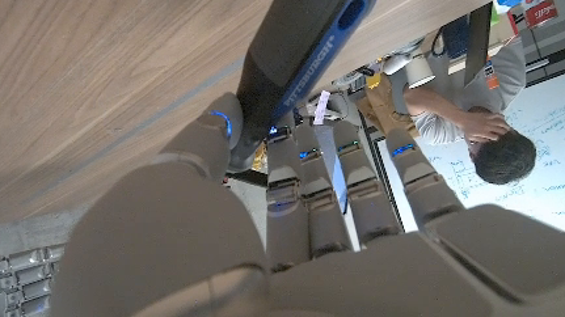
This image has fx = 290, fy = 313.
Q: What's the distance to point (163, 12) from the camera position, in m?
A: Approx. 0.223m.
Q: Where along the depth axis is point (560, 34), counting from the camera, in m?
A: Approx. 1.647m.
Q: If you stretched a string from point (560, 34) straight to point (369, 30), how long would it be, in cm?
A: Approx. 184.9cm.
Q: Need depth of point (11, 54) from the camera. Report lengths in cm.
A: Approx. 20.1cm.
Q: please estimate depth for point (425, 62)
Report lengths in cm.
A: Approx. 111.2cm.
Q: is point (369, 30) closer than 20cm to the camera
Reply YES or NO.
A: NO.
